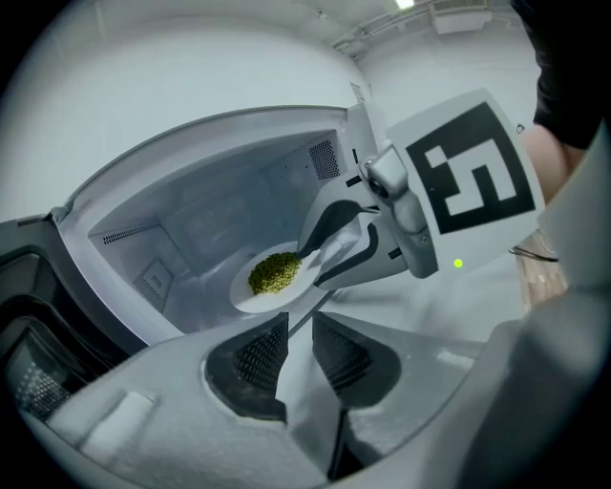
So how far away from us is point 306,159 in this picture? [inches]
approximately 8.8 in
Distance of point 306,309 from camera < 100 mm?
nope
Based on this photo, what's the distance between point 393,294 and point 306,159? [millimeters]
approximately 249 mm
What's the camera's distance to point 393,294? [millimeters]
approximately 178 mm
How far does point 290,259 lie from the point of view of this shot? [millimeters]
approximately 201 mm
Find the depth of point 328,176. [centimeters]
approximately 21.2 cm
